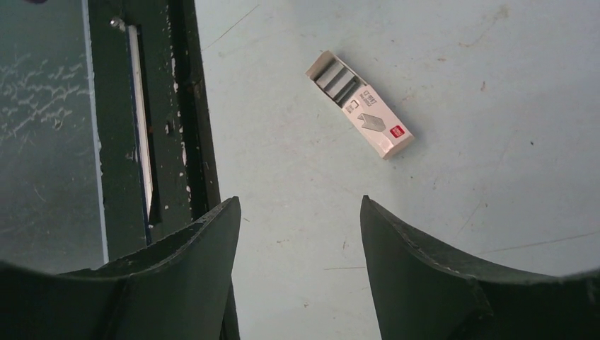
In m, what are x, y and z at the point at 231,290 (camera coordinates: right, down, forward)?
(-0.067, 0.114, 0.289)

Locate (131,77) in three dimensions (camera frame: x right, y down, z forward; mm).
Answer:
(-195, -105, 345)

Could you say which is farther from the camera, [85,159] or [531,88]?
[85,159]

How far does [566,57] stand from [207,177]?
311mm

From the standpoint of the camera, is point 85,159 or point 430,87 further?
point 85,159

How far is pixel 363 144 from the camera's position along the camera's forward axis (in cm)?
25.6

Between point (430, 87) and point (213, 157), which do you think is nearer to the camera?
point (430, 87)

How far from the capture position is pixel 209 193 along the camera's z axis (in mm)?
310

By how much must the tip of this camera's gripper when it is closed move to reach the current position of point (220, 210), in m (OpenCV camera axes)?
(-0.031, -0.001, -0.029)

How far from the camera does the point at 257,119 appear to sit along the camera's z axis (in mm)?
292

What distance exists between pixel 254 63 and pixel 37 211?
344 mm

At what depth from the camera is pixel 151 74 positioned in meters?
0.338

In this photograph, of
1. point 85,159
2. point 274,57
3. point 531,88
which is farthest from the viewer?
point 85,159

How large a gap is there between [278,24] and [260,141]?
0.113 meters

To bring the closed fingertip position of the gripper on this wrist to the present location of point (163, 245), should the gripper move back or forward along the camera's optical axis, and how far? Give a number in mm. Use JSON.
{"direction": "back", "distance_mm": 61}

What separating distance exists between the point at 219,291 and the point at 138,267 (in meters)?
0.048

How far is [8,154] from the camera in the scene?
0.413m

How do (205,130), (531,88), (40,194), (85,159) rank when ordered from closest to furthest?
(531,88)
(205,130)
(85,159)
(40,194)

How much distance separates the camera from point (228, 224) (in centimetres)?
12.3

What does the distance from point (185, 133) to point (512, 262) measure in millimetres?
308

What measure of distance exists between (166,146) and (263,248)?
0.153m

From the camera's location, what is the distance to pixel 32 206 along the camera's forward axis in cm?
38.9

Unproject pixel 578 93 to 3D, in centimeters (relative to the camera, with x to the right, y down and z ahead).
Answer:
(19.0, -5.3, 20.8)

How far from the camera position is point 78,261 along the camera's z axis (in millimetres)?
356

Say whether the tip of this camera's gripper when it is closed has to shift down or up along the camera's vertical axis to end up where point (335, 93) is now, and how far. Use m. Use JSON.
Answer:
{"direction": "up", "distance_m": 0.080}

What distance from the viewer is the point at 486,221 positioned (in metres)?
0.222

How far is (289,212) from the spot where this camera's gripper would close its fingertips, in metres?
0.127
